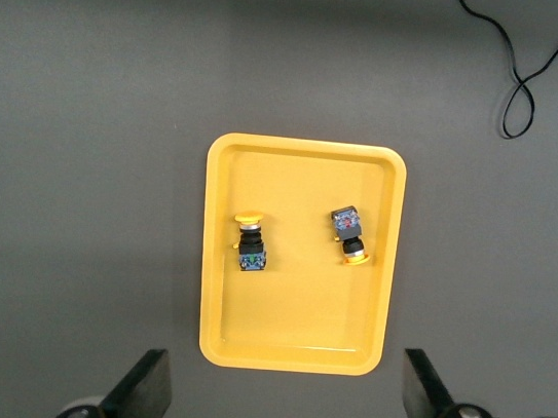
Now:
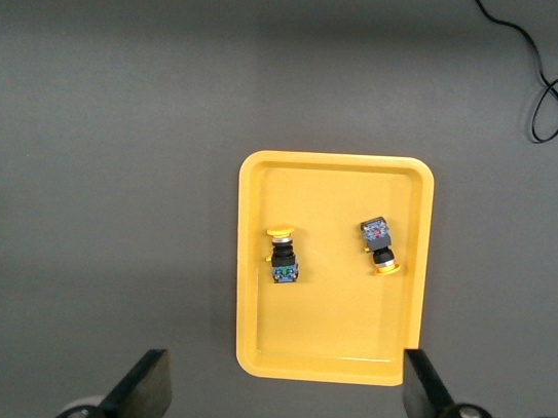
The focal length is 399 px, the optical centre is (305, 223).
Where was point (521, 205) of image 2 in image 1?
[489, 200]
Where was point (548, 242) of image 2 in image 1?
[512, 237]
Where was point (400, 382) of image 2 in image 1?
[365, 372]
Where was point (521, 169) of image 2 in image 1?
[490, 164]
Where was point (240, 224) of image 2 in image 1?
[207, 209]
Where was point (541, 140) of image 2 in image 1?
[510, 136]
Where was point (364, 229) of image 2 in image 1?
[334, 218]
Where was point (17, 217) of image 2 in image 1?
out of view
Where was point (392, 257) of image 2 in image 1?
[361, 247]
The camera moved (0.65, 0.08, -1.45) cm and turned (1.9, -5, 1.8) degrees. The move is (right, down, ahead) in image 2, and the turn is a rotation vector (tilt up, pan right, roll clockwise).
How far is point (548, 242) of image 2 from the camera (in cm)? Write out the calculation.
Match in image 1: (512, 237)
Lens distortion: small
Corrected for the turn = (512, 237) rotated by (-1.9, 5, -1.8) degrees = (559, 244)
Shift in x = 559 - 548 = 11 px
Pixels from centre = 559 - 305 = 254 px
Depth = (focal length · move right - pixels from centre · move ahead) / shift = (399 · 0.65 - 254 · (-1.45)) / 11 = (259.35 - (-368.3)) / 11 = 627.65 / 11 = 57.1 cm
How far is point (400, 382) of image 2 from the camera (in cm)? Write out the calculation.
Match in image 1: (365, 372)
Lens distortion: small
Corrected for the turn = (365, 372) rotated by (-1.9, 5, -1.8) degrees = (407, 388)
Shift in x = 407 - 400 = 7 px, too small to triangulate
Depth ≈ 57.9 cm
